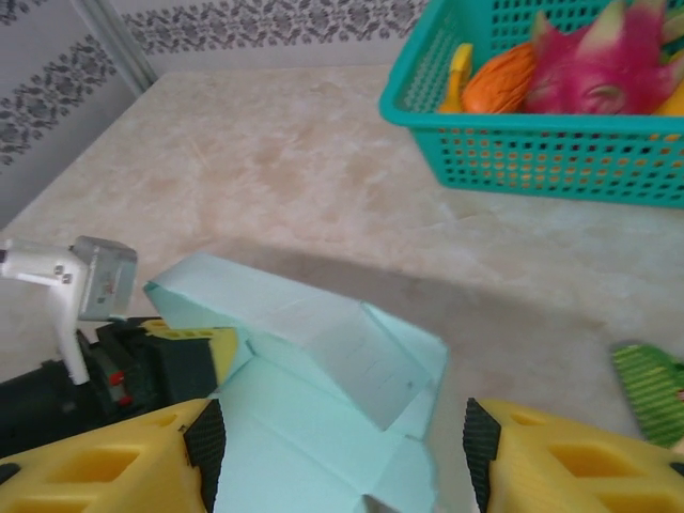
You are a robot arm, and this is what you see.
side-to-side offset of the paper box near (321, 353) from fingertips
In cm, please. 0.9 cm to the left
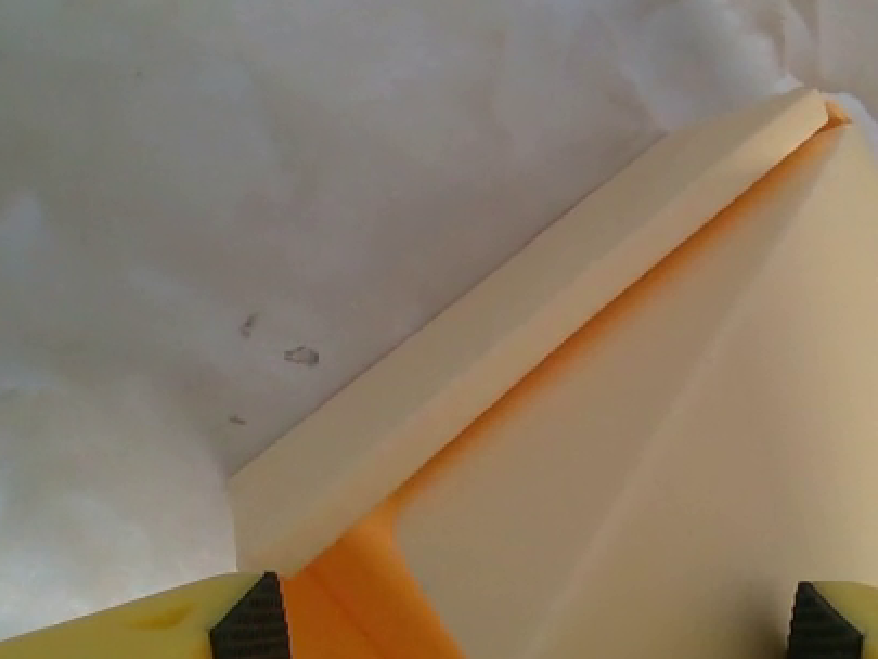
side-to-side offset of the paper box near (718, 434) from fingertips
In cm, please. 2.0 cm to the right
